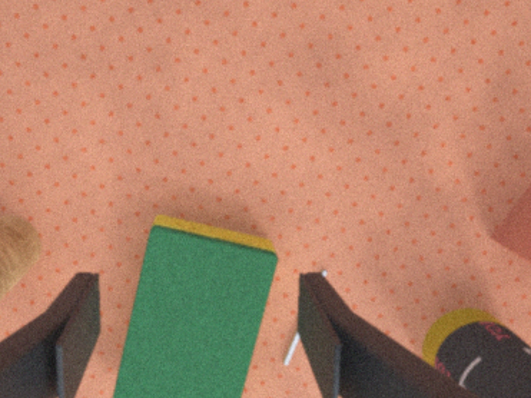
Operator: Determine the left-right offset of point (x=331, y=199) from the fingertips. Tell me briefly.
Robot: 79 millimeters to the right or so.
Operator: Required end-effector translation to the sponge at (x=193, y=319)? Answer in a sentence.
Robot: Shift 4 millimeters to the left, 67 millimeters down and 103 millimeters forward.
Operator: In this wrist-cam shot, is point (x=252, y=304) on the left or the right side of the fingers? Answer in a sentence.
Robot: For point (x=252, y=304), it's right.
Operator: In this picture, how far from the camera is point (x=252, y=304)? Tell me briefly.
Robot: Approximately 243 millimeters.
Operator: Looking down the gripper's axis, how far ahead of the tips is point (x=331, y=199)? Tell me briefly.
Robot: About 126 millimeters, forward only.
